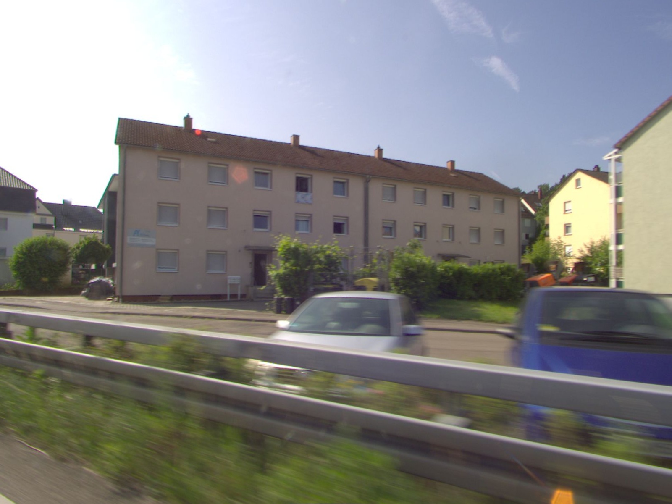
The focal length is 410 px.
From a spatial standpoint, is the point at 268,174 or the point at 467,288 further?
the point at 268,174

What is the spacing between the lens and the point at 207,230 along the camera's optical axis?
25.1m

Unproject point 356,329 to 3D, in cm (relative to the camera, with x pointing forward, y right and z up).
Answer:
(666, 33, -120)

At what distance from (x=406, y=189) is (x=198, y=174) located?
15379mm

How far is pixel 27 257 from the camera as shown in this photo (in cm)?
2900

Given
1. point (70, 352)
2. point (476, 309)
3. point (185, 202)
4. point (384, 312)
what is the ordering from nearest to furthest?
point (384, 312)
point (70, 352)
point (476, 309)
point (185, 202)

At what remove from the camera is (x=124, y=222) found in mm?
22929

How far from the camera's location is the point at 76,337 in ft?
14.3

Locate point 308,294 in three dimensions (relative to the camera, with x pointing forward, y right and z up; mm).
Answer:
(17692, -1188, -1745)

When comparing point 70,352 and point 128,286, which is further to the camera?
point 128,286

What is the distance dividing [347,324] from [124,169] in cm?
2159

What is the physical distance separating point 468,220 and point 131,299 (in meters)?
25.9

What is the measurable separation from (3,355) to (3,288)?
33027 mm

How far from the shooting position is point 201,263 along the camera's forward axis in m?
24.8

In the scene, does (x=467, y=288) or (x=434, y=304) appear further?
(x=467, y=288)

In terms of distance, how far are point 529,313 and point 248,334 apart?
30.0ft

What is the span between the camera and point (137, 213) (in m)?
23.4

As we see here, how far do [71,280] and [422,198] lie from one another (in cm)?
2947

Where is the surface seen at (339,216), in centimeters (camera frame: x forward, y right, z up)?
(2921, 26, 240)

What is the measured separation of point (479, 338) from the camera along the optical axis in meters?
12.5

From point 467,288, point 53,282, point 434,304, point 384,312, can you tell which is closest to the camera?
point 384,312

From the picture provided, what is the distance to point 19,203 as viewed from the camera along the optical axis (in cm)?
4628

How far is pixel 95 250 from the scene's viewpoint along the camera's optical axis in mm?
37198
